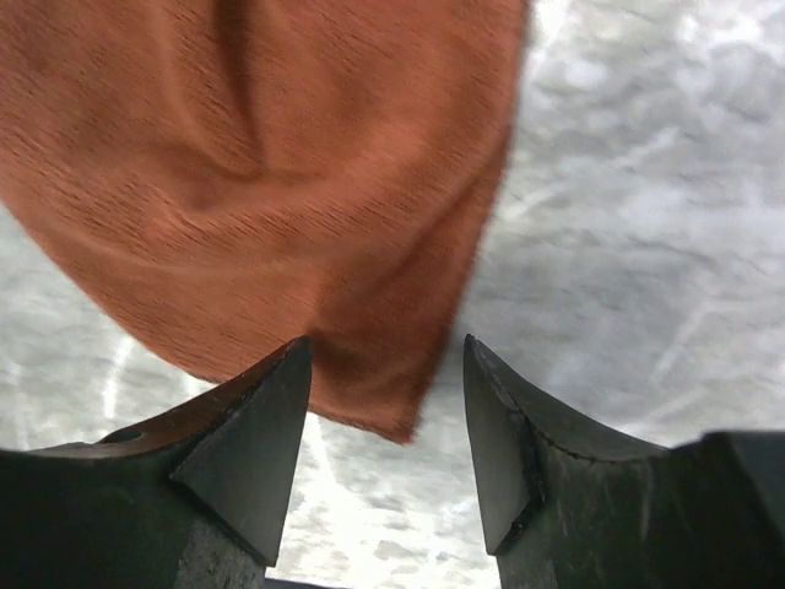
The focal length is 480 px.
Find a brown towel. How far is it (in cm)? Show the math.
Position in the image: (252, 174)
Opposite edges: (20, 221), (483, 221)
Span in pixels = 483 - 20 = 463 px
Physical span ~ 13.9 cm
Distance from the camera = focal length * physical span / span in pixels = 480 * 13.9 / 463 = 14.4 cm
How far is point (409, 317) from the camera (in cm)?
14.6
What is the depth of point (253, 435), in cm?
9.5
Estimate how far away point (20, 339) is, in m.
0.169
